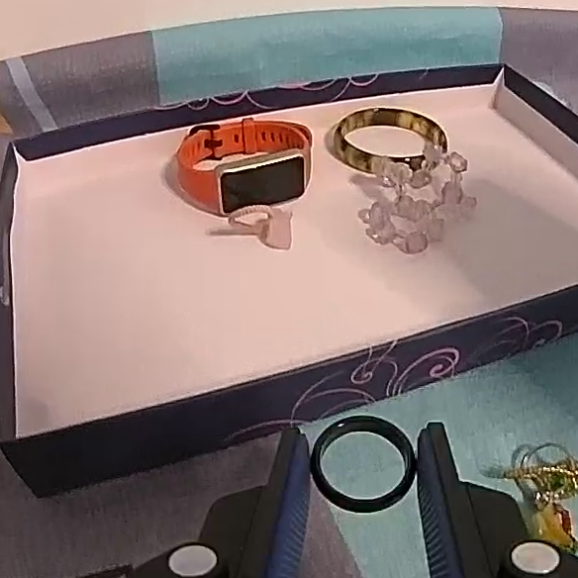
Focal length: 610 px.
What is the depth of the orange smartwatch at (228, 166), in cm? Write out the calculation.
Real span ≈ 6.3 cm
Edges: (176, 176), (310, 153)
Span in pixels = √((310 - 176)² + (176 - 153)²) = 136 px
Distance from the camera = focal length · real span / span in pixels = 610 · 6.3 / 136 = 28.3 cm
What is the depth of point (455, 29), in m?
0.411
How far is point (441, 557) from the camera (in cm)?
8.5
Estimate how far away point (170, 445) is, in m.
0.175
